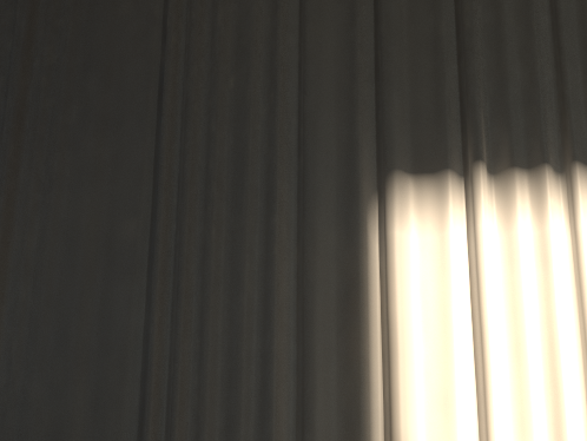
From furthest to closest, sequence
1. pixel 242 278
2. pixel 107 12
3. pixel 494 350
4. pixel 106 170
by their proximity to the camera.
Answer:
pixel 107 12
pixel 106 170
pixel 242 278
pixel 494 350

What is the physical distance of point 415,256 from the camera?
6.76 meters

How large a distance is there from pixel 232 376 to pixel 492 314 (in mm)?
1696

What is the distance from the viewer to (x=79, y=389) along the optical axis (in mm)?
6711

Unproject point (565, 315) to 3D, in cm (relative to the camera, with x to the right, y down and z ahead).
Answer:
(172, 60, 645)

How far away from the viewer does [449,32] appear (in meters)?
7.43

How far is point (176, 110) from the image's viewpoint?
24.6 ft

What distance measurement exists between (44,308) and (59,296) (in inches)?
5.0

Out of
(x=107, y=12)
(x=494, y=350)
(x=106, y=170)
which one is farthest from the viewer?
(x=107, y=12)

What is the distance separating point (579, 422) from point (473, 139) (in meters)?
2.01

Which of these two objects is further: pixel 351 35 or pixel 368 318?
pixel 351 35

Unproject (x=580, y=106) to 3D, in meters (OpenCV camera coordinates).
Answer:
(1.94, -0.76, 7.04)

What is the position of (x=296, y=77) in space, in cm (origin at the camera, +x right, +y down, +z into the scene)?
(3, -100, 752)

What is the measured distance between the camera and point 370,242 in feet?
22.6

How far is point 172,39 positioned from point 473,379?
3275 mm

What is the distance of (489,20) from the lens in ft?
24.4

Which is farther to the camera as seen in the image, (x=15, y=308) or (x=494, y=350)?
(x=15, y=308)

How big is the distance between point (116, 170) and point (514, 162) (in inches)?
108

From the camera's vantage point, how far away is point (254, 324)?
6738mm

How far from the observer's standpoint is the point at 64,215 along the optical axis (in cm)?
727

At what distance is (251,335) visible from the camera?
6.70m

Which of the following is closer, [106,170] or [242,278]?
[242,278]

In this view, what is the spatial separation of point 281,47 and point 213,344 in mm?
2215
